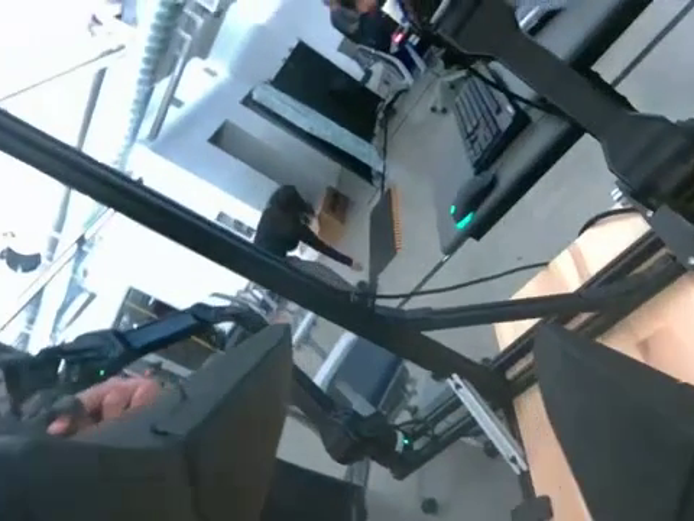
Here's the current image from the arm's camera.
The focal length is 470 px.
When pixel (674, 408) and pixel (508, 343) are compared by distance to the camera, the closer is pixel (674, 408).
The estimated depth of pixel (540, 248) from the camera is 2283 mm.
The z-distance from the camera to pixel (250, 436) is 80 mm.
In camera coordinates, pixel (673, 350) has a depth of 496 mm.
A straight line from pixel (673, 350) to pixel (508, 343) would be 263 mm long.
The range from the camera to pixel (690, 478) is 60 mm.
